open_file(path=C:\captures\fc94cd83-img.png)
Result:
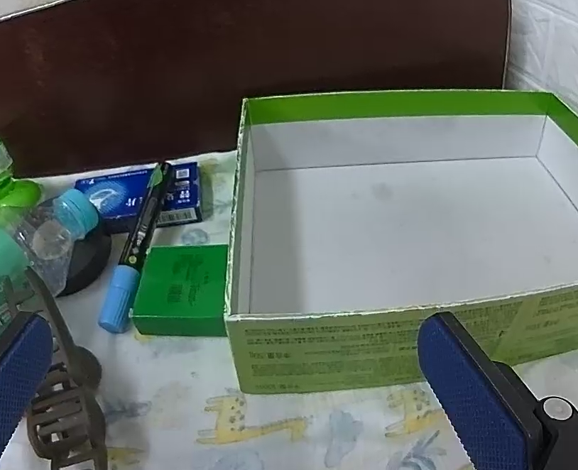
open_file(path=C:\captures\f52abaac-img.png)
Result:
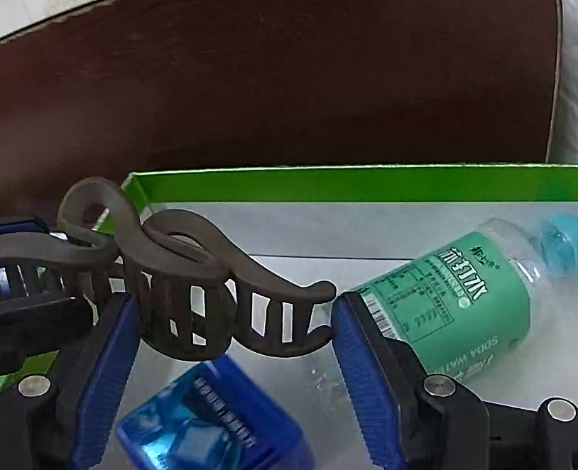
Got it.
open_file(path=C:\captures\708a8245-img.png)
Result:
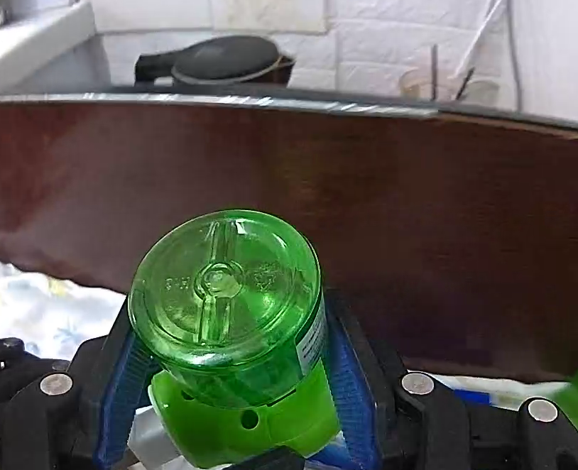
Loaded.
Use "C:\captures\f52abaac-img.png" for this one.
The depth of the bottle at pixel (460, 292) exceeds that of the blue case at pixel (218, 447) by 2 centimeters.
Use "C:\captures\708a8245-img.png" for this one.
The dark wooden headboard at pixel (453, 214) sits 17 centimeters from the camera.
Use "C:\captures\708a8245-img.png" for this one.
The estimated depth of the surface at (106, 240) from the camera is 24 centimeters.
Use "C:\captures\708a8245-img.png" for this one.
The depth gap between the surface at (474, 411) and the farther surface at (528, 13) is 31 centimeters.
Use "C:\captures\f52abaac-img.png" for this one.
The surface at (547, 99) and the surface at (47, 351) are 26 centimeters apart.
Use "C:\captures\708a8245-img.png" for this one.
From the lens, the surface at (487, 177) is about 15 centimeters away.
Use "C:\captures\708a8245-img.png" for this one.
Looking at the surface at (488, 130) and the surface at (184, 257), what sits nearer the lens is the surface at (184, 257).
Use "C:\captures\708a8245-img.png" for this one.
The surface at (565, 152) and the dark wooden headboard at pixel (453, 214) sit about 5 centimeters from each other.
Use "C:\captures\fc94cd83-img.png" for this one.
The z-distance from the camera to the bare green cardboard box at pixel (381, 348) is 19 centimeters.
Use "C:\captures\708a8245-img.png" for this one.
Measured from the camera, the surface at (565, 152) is 14 centimeters away.
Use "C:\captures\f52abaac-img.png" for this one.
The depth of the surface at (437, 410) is 8 centimeters.
